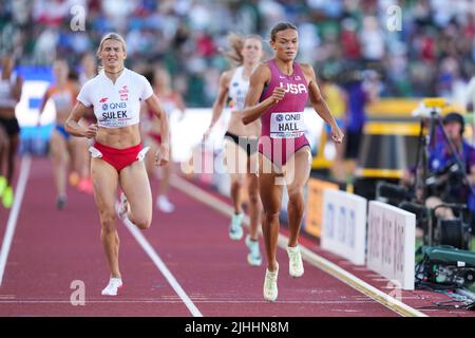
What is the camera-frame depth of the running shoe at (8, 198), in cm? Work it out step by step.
Edge pixels: (10, 186), (6, 208)
Real size across the line of sight ≈ 36.1 cm
Size in the image = √((10 - 6)² + (208 - 186)²) = 22 px
Focal length ≈ 1250 px
Depth = focal length · real size / size in the image = 1250 · 36.1 / 22 = 2051.1 cm
